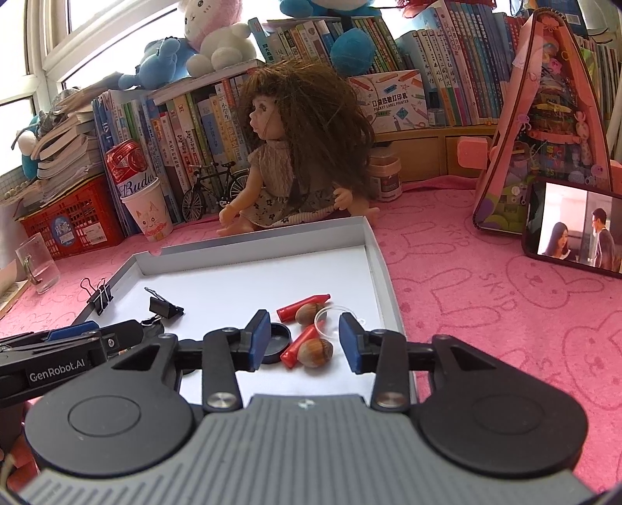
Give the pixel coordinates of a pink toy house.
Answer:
[544, 128]

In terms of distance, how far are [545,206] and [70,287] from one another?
2.206ft

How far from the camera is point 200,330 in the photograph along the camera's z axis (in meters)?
0.24

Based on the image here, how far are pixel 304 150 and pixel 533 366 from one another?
0.32 metres

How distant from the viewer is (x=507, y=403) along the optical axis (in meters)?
0.05

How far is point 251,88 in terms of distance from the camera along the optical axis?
1.070 feet

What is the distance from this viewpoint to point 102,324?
0.25 meters

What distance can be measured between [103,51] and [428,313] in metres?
0.96

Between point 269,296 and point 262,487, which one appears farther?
point 269,296

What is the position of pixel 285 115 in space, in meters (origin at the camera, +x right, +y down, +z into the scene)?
(-0.026, -0.156, 0.318)

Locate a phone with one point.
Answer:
(575,229)

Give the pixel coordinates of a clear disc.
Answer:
[331, 316]

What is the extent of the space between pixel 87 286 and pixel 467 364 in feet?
1.65

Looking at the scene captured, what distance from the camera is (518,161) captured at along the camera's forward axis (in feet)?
0.76

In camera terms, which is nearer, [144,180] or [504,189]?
[504,189]

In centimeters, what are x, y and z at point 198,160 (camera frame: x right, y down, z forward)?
(-19.9, -15.9, 48.7)

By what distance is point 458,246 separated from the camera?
27.6 centimetres

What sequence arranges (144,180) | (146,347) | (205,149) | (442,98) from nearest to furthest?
(146,347)
(442,98)
(144,180)
(205,149)

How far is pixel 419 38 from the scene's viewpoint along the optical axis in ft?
1.14

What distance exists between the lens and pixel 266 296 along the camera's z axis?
265mm
